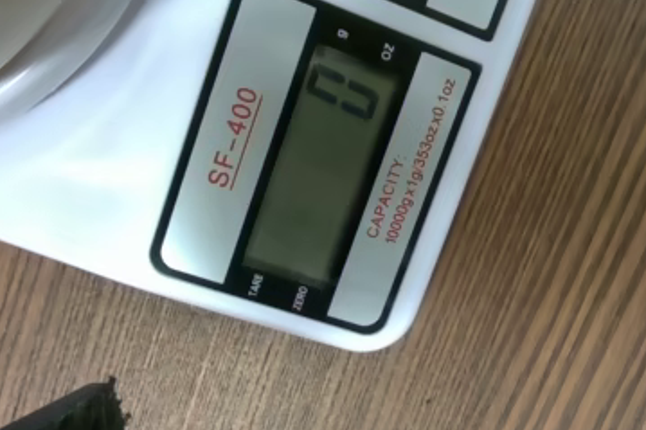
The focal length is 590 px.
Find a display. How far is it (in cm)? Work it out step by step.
Position in the image: (317, 186)
Opposite edges: (286, 276), (360, 62)
Span in the image = √((360 − 286)² + (276 − 62)²) = 226 px
True span ≈ 5.1 cm
Depth = focal length × true span ÷ span in the image = 590 × 5.1 ÷ 226 = 13.3 cm
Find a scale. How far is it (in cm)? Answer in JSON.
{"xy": [236, 170], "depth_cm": 12.8}
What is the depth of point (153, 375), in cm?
15.5
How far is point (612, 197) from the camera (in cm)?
15.4
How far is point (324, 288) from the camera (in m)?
0.135
